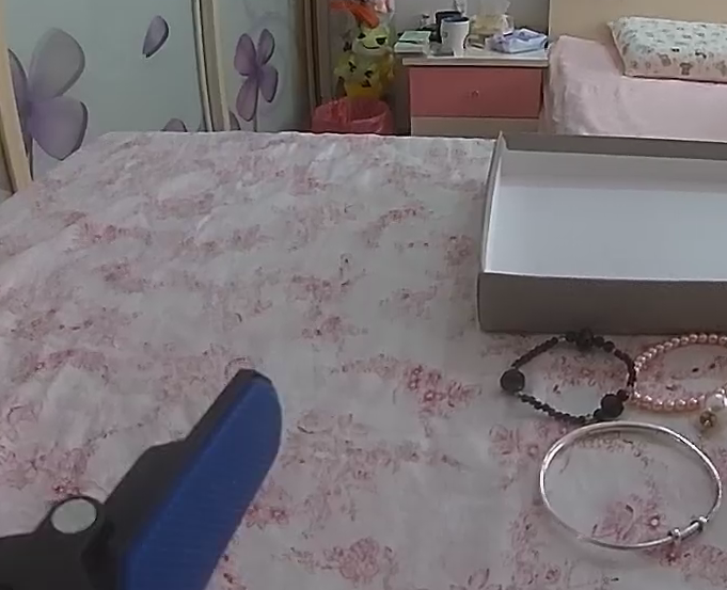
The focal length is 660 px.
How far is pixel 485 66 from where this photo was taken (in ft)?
6.422

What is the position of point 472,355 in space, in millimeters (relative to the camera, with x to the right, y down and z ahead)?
(52, 30, 317)

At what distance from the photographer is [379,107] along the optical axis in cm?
215.3

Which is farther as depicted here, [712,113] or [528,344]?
[712,113]

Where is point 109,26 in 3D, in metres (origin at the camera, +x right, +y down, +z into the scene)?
(-0.551, -0.506, 1.195)

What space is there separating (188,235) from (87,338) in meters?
0.123

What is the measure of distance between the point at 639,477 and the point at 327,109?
6.706ft

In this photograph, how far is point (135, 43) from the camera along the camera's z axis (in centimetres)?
129.9

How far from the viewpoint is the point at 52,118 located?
42.16 inches

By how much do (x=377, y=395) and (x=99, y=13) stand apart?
3.837ft

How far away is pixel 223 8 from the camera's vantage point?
1.626 metres

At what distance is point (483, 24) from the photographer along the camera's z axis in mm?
2077

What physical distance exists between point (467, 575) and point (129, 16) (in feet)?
4.442

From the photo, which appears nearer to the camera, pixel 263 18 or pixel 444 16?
pixel 263 18

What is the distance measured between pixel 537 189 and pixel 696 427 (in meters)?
0.249

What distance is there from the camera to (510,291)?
1.025 feet

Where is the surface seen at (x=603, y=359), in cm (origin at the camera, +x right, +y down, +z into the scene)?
(11.4, 3.3, 30.3)

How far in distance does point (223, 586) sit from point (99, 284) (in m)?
0.239

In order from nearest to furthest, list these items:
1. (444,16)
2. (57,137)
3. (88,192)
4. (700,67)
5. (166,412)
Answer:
(166,412), (88,192), (57,137), (700,67), (444,16)

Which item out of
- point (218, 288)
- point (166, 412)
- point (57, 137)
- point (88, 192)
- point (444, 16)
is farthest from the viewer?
point (444, 16)

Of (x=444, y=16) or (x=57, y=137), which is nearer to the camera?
(x=57, y=137)

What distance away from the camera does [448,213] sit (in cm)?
44.6

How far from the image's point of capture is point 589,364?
30.1cm
